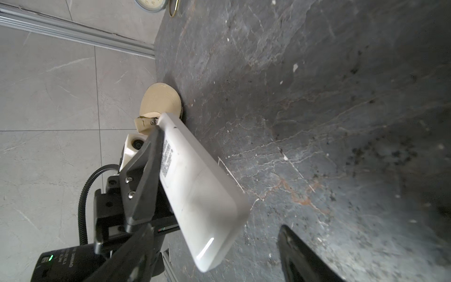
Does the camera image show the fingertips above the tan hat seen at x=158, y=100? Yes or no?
No.
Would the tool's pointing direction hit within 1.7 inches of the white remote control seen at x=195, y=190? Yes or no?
Yes.
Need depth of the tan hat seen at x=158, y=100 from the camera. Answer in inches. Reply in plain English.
The distance from the camera to the tan hat seen at x=158, y=100 is 16.2 inches.
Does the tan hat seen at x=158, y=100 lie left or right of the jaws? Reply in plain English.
Relative to my fingers, the tan hat seen at x=158, y=100 is on my left.
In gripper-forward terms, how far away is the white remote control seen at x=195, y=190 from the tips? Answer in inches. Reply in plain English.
The gripper's remaining advance to be level with the white remote control seen at x=195, y=190 is 0.7 inches.
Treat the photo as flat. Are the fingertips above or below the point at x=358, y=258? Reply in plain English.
In the photo, the fingertips are above the point at x=358, y=258.
